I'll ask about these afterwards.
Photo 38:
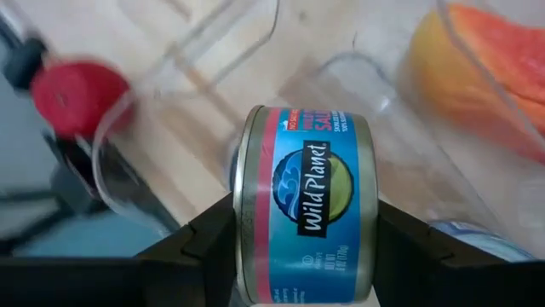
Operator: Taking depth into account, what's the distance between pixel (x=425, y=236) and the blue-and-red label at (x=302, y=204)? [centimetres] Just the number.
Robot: 3.3
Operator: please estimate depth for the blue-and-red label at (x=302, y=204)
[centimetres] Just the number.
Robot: 8.2
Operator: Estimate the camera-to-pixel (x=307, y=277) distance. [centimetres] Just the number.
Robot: 8.5
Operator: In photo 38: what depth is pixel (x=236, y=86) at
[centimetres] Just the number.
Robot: 22.8
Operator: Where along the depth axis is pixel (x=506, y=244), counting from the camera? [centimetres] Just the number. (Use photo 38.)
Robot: 15.4
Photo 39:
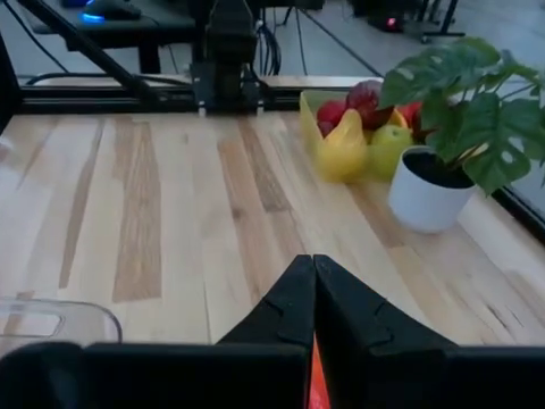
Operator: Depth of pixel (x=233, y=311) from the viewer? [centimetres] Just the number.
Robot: 36.5
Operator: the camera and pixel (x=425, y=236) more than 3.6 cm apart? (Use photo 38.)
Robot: yes
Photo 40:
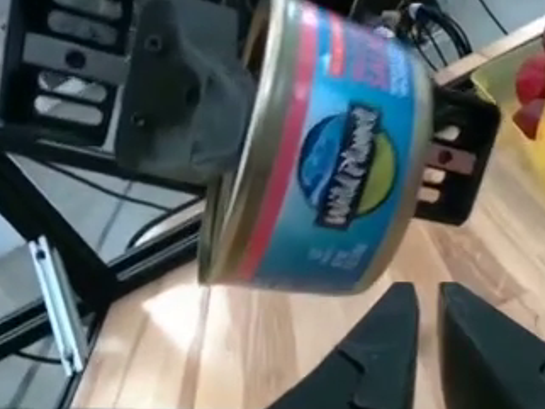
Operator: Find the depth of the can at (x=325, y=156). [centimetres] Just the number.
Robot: 12.9
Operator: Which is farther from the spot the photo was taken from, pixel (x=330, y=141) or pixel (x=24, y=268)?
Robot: pixel (x=24, y=268)
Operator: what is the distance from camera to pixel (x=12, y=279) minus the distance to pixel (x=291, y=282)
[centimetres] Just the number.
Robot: 343.3
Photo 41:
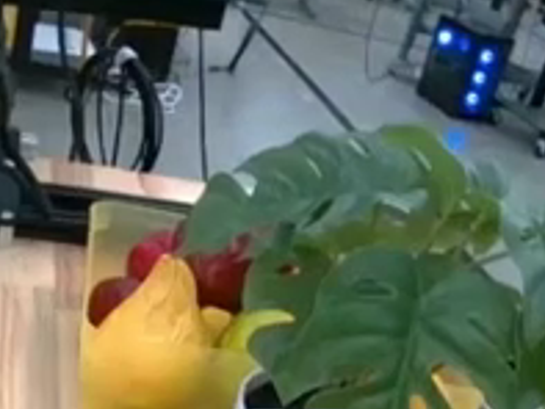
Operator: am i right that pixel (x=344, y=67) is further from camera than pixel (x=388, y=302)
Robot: yes
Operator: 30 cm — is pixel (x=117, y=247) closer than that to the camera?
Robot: no
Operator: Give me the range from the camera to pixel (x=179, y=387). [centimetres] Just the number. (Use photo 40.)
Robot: 47.4
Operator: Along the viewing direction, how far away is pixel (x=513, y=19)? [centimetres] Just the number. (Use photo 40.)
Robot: 313.2
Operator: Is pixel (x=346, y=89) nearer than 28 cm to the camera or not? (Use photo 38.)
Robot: yes
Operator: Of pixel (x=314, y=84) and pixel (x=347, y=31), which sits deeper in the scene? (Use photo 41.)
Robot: pixel (x=347, y=31)
